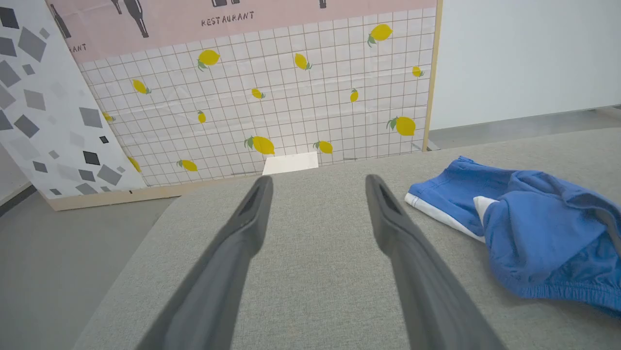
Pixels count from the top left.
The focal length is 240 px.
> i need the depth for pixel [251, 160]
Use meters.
1.018 m
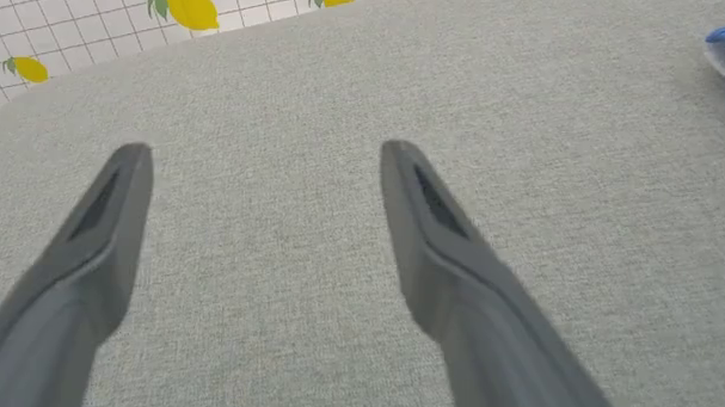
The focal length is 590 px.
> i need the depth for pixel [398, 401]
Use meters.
0.225 m
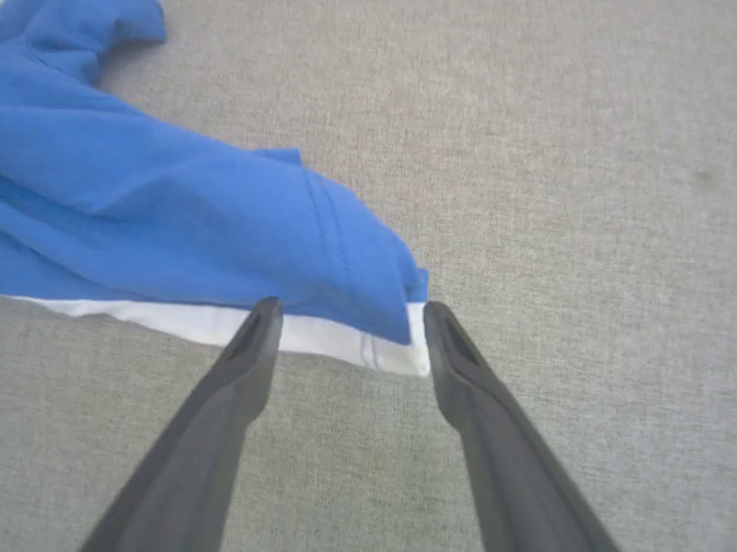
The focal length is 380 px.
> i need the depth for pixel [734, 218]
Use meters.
0.165 m
